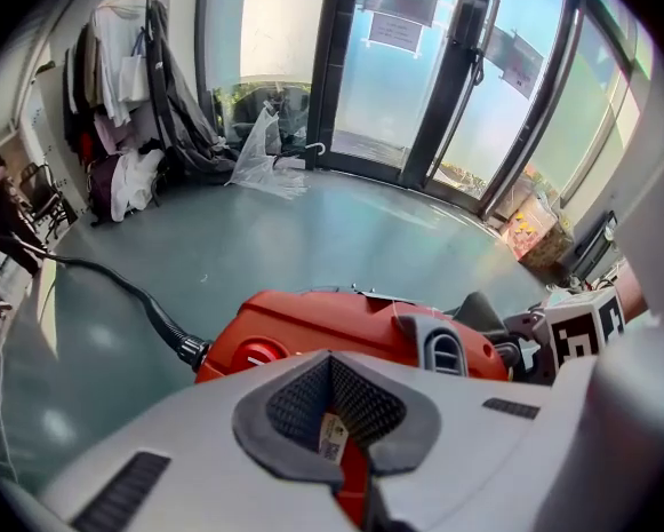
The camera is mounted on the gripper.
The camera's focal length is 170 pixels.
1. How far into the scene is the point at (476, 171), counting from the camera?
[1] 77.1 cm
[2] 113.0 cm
2
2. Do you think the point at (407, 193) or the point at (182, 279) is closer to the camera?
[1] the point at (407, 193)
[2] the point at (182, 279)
2
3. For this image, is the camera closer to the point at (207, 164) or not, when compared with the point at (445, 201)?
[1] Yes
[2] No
1
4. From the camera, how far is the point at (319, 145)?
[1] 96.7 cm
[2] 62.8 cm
1
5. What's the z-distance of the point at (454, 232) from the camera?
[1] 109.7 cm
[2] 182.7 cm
1
